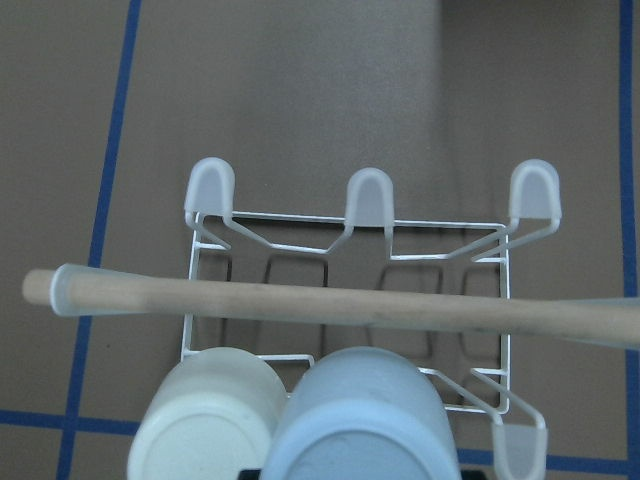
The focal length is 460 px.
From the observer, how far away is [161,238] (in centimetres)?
35.4

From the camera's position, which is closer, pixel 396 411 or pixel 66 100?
pixel 396 411

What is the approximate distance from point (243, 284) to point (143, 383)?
8.35 inches

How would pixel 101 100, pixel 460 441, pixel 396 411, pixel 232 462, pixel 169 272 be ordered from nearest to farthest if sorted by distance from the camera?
pixel 396 411 < pixel 232 462 < pixel 460 441 < pixel 169 272 < pixel 101 100

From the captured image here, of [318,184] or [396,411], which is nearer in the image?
[396,411]

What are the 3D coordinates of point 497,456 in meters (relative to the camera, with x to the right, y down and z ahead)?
(0.067, 0.083, 0.175)

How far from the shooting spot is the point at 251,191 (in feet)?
1.172

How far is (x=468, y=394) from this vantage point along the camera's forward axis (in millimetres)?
325

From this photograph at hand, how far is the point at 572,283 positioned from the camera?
13.29 inches

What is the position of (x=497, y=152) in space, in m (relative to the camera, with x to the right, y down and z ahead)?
(0.135, -0.066, 0.355)

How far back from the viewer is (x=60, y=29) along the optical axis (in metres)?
0.386

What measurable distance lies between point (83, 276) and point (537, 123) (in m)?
0.332

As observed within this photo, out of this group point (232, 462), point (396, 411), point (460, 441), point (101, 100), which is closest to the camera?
point (396, 411)

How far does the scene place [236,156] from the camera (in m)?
0.363

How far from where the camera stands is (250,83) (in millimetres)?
372

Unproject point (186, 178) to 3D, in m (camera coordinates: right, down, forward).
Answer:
(-0.105, -0.047, 0.361)

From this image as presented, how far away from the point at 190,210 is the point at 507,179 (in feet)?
0.829

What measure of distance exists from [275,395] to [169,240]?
17.8cm

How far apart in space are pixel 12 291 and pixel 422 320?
0.330m

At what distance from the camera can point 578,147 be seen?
353mm

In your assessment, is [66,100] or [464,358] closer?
[464,358]

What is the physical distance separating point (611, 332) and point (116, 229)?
0.327 metres

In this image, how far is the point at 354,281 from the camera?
343mm
